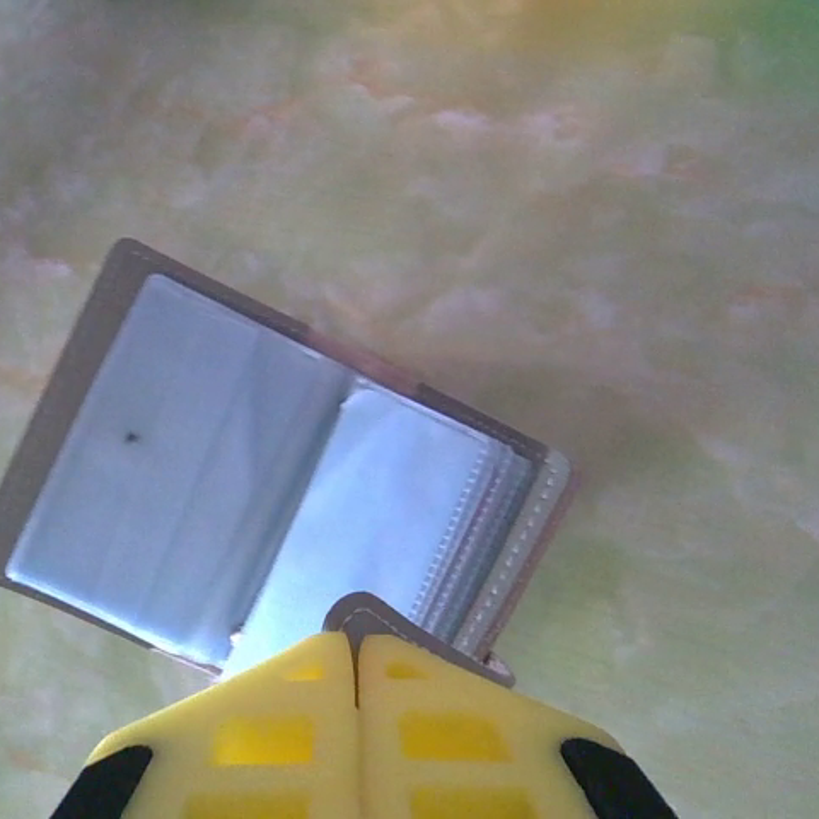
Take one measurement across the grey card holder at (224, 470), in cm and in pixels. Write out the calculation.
Real size ≈ 10.0 cm
Edge pixels: (203, 668), (351, 349)
Size in the image = √((351 - 203)² + (668 - 349)²) = 352 px
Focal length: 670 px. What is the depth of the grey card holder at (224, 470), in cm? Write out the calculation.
Depth = focal length · real size / size in the image = 670 · 10.0 / 352 = 19.0 cm
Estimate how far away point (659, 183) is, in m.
0.165
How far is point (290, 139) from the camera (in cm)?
21.0
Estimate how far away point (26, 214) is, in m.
0.253
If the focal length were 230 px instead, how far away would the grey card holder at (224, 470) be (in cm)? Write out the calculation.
Depth = focal length · real size / size in the image = 230 · 10.0 / 352 = 6.5 cm
